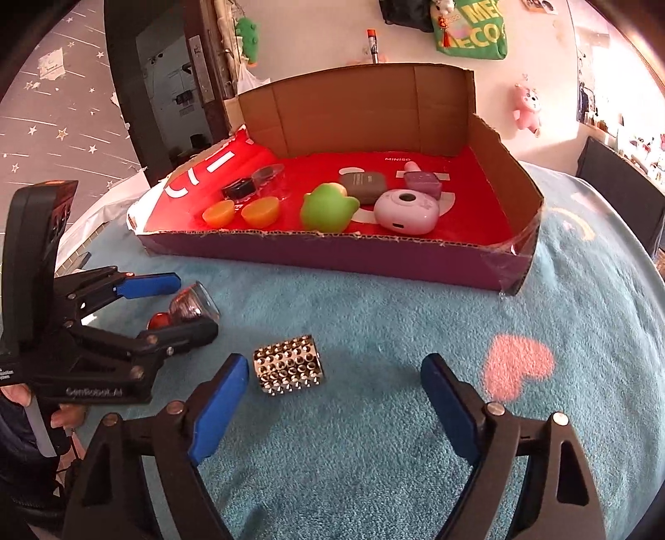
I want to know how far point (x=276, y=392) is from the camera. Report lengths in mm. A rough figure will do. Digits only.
118
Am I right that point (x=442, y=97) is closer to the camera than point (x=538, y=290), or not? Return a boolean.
False
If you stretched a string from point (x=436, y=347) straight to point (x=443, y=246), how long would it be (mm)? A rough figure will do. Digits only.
53
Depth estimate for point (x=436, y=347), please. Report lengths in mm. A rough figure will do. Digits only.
125
